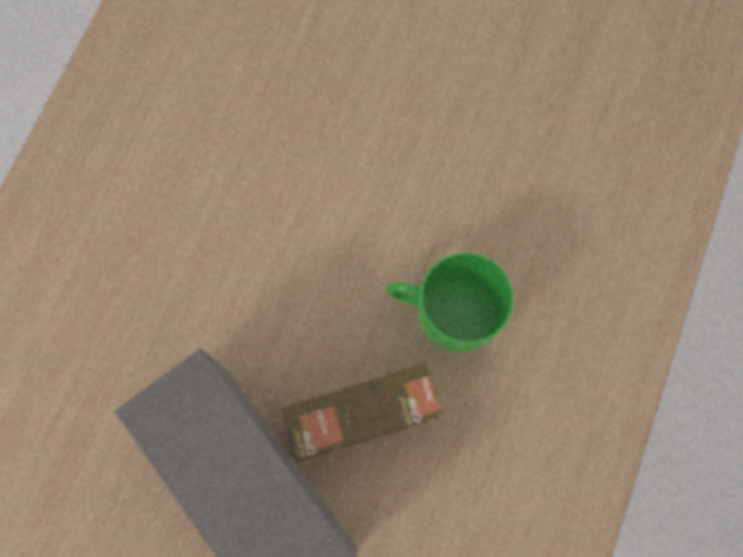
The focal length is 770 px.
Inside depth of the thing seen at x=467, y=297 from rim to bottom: 2.8 inches
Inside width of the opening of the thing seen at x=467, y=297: 3.3 inches
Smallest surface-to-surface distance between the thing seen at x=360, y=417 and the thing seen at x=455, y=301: 1.0 inches
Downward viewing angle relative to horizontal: 75°
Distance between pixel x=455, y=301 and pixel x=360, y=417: 6.4 inches
